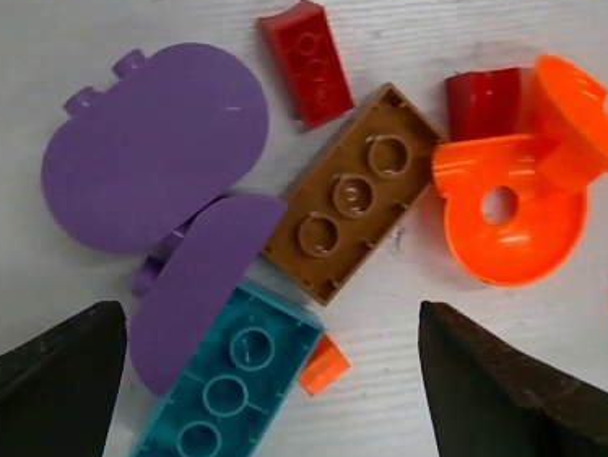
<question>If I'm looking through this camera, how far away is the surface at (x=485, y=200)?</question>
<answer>8.0 inches</answer>
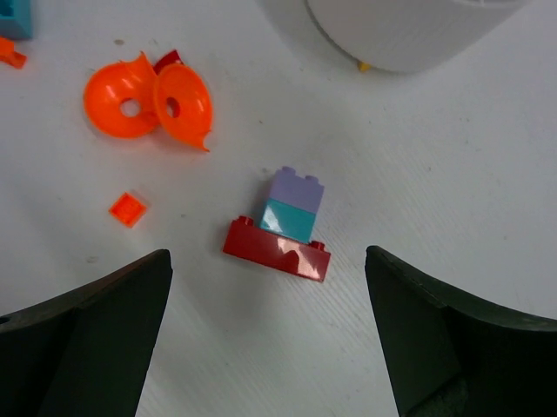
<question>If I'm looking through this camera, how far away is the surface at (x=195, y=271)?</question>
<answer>8.8 inches</answer>
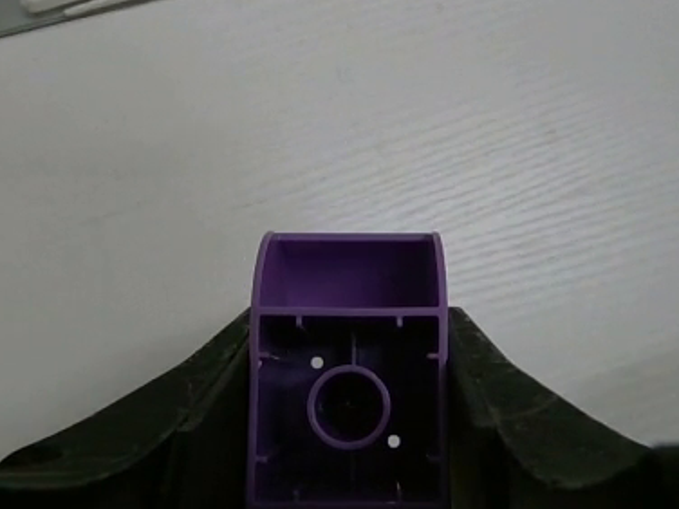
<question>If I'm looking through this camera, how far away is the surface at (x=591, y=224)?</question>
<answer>9.2 inches</answer>
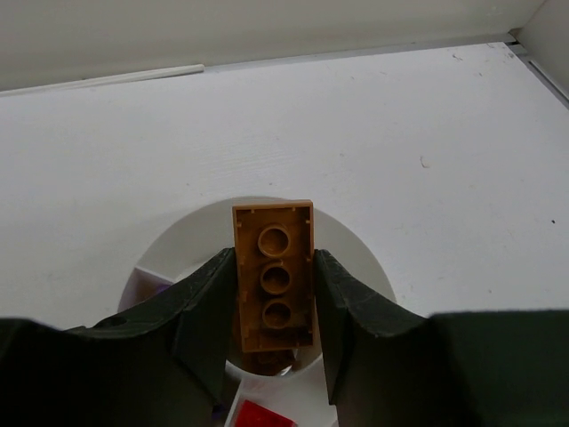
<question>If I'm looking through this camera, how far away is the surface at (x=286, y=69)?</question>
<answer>16.4 inches</answer>
